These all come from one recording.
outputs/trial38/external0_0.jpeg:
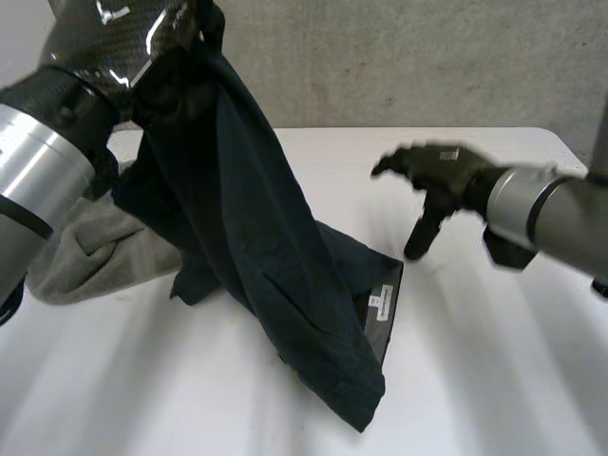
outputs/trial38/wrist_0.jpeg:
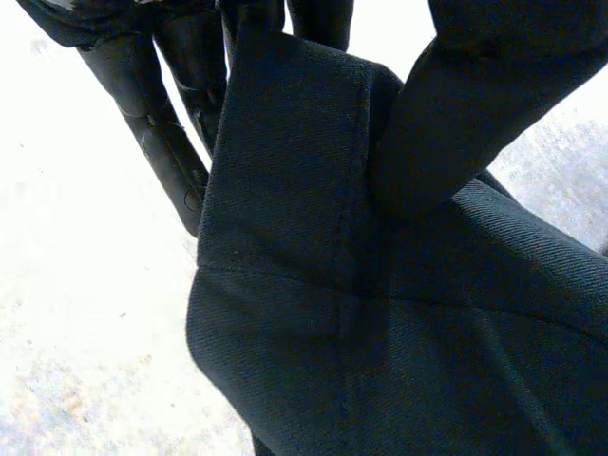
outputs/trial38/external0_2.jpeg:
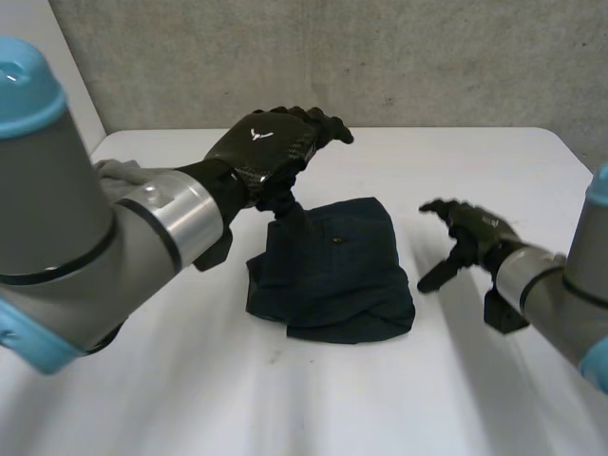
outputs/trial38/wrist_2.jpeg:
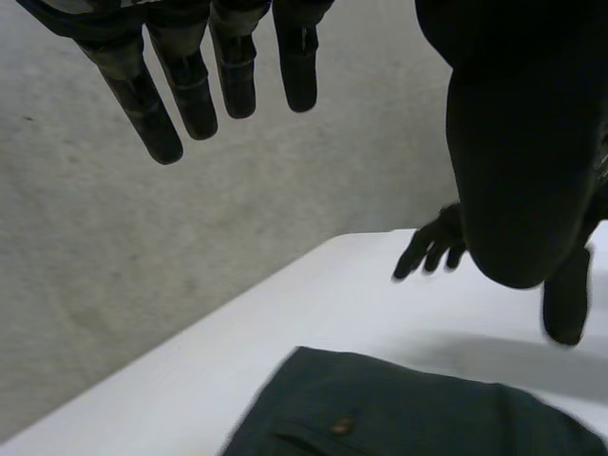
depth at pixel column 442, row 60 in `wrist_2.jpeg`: 151.6 centimetres
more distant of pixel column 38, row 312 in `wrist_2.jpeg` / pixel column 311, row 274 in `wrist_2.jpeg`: pixel column 311, row 274 in `wrist_2.jpeg`
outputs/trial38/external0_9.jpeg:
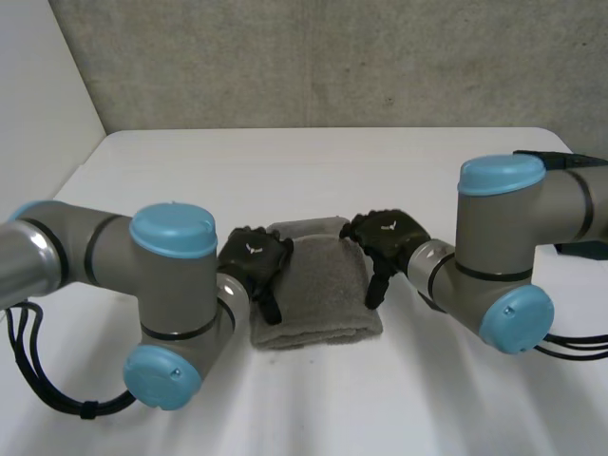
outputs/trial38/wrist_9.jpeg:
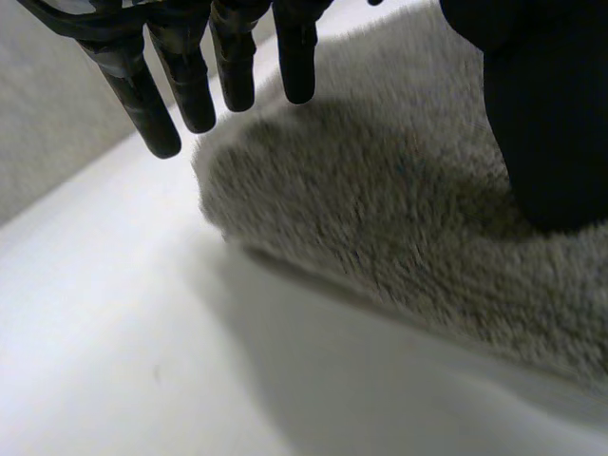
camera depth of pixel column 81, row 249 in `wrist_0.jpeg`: 63.4 centimetres
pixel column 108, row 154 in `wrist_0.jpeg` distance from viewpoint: 70.4 centimetres
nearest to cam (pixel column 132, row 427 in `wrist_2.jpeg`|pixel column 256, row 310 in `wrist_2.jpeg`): pixel column 132, row 427 in `wrist_2.jpeg`
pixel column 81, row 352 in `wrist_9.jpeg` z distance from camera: 20.3 centimetres
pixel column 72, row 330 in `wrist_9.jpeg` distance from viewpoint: 22.4 centimetres
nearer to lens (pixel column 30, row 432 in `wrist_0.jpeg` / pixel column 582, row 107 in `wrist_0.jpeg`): pixel column 30, row 432 in `wrist_0.jpeg`
